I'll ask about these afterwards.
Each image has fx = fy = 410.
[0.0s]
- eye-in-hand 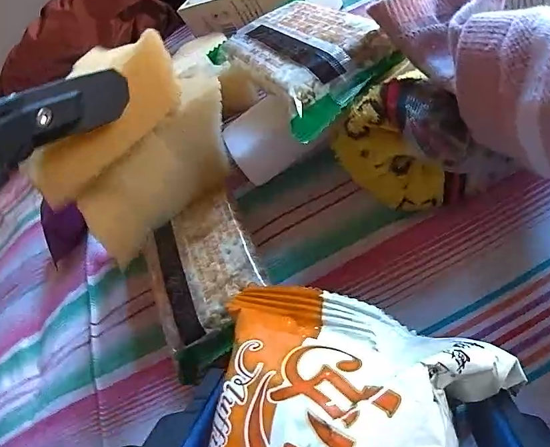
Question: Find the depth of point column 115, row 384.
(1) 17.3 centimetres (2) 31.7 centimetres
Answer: (1)

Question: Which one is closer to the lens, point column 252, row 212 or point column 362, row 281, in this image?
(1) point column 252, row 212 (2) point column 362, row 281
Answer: (2)

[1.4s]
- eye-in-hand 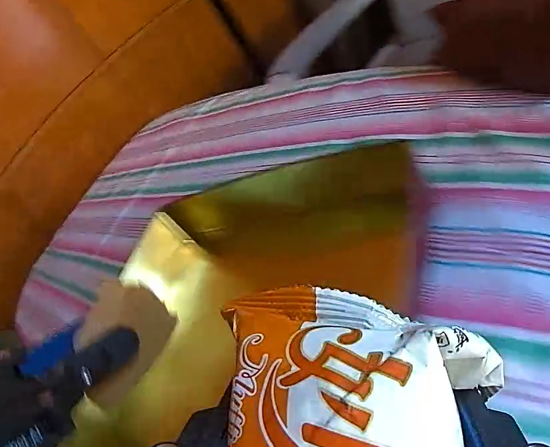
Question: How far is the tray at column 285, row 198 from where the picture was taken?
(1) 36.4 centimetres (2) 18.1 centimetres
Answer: (1)

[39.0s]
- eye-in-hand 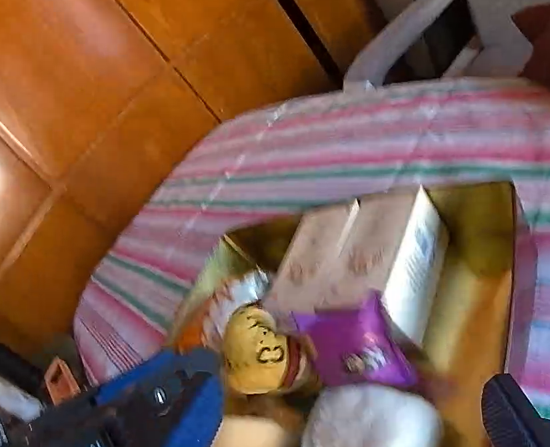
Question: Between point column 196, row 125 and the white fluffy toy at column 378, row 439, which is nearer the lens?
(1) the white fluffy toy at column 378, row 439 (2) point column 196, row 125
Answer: (1)

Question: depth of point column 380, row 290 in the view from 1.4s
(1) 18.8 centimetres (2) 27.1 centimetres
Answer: (2)

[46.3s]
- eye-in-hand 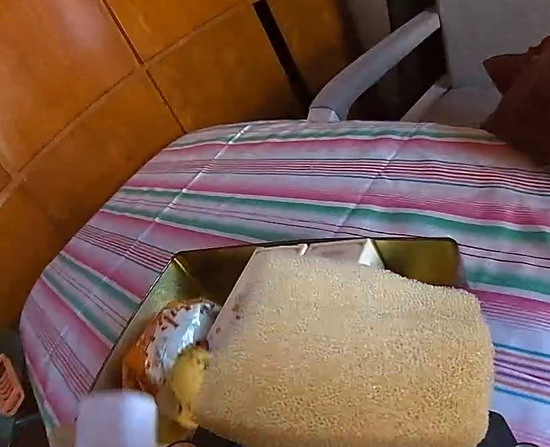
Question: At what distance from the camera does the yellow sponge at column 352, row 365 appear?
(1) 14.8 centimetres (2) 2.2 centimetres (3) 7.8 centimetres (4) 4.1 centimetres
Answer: (3)

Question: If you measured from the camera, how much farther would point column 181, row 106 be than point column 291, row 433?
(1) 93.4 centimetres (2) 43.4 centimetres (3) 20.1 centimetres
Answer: (1)

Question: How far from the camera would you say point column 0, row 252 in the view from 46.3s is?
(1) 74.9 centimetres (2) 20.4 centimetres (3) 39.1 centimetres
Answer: (1)

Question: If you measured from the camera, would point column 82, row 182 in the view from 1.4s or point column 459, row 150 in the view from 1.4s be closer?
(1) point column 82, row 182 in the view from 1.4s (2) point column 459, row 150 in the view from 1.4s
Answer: (2)

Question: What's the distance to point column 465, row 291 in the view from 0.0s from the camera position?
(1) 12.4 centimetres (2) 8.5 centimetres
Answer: (1)

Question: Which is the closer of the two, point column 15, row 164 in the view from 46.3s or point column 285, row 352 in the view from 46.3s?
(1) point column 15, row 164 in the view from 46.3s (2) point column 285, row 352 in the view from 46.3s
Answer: (2)

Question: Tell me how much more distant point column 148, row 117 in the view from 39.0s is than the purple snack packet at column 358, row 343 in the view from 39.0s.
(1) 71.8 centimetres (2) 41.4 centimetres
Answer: (1)

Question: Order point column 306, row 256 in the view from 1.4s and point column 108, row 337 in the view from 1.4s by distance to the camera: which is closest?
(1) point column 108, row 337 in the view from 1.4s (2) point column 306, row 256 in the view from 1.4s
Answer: (1)

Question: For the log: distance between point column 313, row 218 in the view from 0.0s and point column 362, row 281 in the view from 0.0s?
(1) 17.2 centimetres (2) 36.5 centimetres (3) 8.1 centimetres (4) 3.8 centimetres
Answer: (4)

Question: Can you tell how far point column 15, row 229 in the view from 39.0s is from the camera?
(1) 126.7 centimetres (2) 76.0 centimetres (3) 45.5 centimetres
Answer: (2)

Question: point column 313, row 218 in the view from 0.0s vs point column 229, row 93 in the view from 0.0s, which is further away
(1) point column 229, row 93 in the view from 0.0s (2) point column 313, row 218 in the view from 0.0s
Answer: (1)

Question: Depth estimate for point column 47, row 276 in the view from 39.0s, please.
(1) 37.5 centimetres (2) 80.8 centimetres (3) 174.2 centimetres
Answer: (2)

